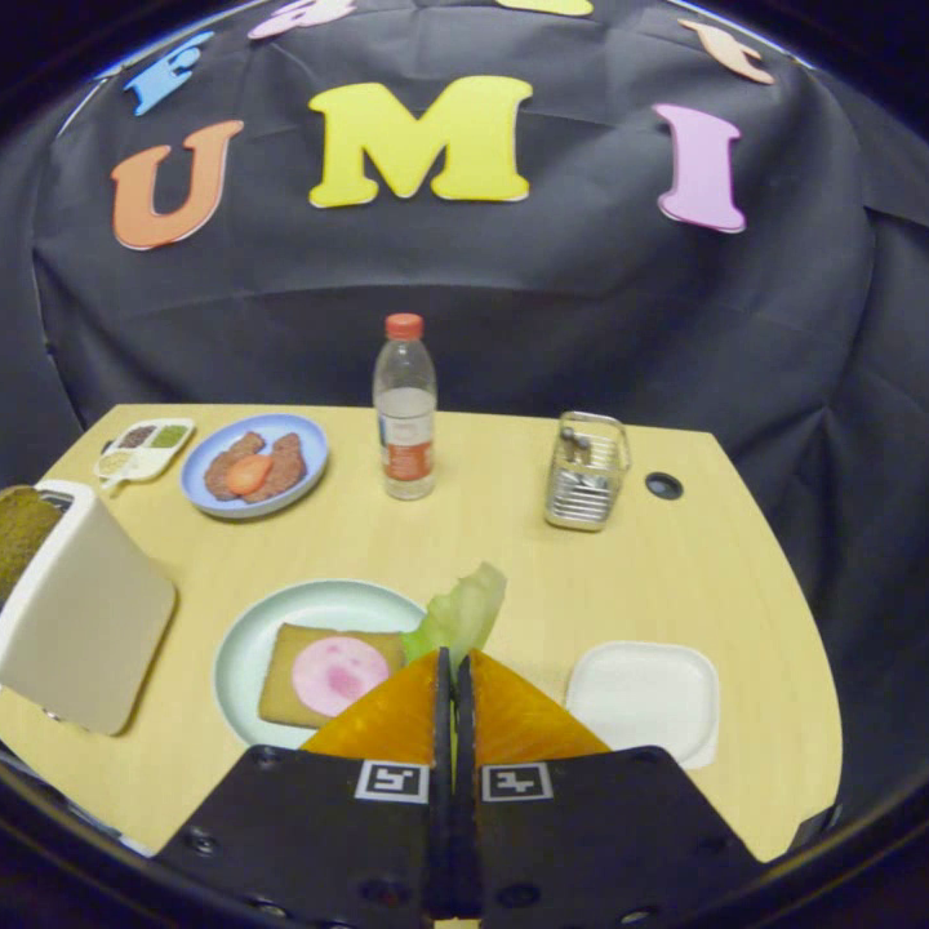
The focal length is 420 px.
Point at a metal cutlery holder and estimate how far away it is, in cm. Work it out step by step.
Position in the image: (586, 472)
Opposite edges: (550, 465), (622, 480)
Apparent size = √((622 - 550)² + (480 - 465)²) = 74 px
Physical size ≈ 7.6 cm
Distance = focal length × physical size / apparent size = 420 × 7.6 / 74 = 43.1 cm
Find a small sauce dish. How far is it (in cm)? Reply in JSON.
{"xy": [143, 447], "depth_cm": 51.9}
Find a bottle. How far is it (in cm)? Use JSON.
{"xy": [405, 410], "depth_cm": 39.5}
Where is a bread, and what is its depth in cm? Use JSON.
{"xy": [285, 672], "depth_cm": 27.0}
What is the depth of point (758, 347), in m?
0.62
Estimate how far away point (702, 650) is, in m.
0.30
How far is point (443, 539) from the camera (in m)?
0.43
